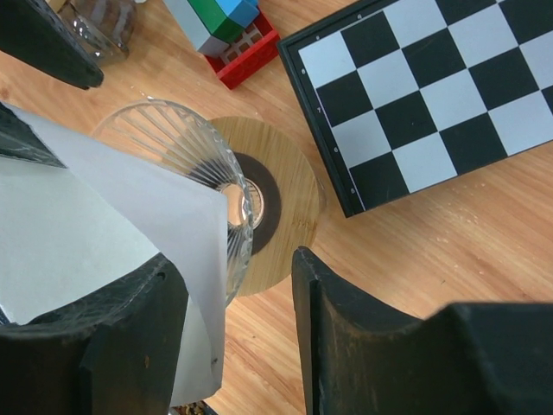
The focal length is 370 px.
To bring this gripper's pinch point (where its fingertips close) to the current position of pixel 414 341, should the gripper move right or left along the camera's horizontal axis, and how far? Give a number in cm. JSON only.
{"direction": "right", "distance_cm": 3.0}

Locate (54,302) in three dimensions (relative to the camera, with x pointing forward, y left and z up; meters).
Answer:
(0.131, 0.082, -0.035)

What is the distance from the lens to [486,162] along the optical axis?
10.93 inches

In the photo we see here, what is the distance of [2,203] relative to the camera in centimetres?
12.8

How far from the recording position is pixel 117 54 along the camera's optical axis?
14.23 inches

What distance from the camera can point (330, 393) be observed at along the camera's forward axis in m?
0.074

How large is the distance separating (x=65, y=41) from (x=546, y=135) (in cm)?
30.1

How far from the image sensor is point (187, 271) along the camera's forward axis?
0.393ft

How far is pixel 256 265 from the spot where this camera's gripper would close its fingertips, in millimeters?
53

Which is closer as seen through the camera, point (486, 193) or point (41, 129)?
point (41, 129)

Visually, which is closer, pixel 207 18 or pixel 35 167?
pixel 35 167

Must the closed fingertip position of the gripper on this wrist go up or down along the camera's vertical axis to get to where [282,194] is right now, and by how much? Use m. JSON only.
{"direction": "up", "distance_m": 0.024}

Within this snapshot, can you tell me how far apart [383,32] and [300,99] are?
0.082 m

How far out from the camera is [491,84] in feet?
0.909

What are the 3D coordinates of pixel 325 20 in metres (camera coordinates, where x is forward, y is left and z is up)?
(0.303, -0.039, 0.153)

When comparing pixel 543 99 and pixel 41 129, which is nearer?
pixel 41 129

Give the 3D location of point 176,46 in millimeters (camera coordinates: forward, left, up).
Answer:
(372, 102, 165)

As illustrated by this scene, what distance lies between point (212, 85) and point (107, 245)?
0.266 metres

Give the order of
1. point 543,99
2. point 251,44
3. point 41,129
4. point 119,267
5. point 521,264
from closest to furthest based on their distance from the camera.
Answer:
point 41,129 < point 119,267 < point 543,99 < point 521,264 < point 251,44

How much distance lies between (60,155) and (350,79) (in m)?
0.241

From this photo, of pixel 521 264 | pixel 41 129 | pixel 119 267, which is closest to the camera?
pixel 41 129

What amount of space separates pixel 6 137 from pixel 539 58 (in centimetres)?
32.6

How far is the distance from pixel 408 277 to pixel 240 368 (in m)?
0.176

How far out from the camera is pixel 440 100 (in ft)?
0.932

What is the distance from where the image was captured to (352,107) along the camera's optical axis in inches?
11.73

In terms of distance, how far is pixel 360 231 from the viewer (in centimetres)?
33.2

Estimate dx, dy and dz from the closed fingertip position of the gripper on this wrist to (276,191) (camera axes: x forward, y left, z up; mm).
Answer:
(49, -14, 26)
